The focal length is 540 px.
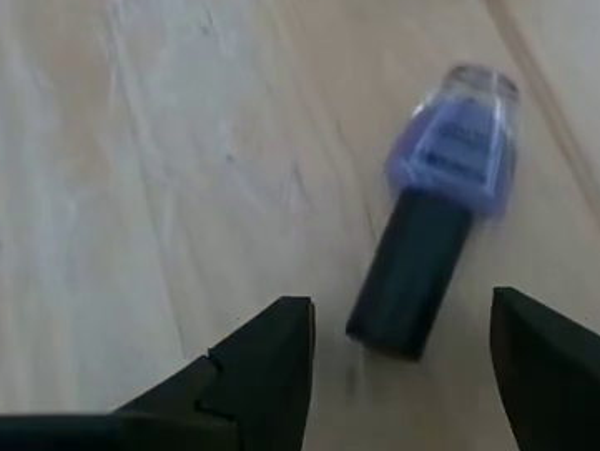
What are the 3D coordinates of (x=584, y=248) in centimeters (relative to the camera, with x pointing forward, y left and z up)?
(11.4, -6.3, -0.5)

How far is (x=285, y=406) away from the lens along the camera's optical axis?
0.261 feet

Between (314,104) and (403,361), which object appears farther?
(314,104)

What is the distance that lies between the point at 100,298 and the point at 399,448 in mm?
70

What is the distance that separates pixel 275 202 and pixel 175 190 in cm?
2.3

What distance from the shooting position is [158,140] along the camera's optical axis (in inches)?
5.17

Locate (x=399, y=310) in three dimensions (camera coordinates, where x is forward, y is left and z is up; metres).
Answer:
(0.102, -0.019, -0.016)

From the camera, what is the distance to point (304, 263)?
11.9 centimetres

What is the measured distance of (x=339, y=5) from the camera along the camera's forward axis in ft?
0.46

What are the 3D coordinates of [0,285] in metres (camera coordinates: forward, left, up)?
(0.124, 0.065, -0.013)

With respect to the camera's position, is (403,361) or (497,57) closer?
(403,361)

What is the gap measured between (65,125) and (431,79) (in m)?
0.09

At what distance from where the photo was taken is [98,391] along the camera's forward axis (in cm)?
11.5

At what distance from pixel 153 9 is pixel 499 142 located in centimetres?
9.5

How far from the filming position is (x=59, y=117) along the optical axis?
0.14 metres

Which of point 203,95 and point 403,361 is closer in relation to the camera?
point 403,361

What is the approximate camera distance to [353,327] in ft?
0.34

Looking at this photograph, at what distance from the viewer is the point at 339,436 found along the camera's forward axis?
0.353ft

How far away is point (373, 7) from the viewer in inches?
5.46

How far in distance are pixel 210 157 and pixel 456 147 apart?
5.7 centimetres
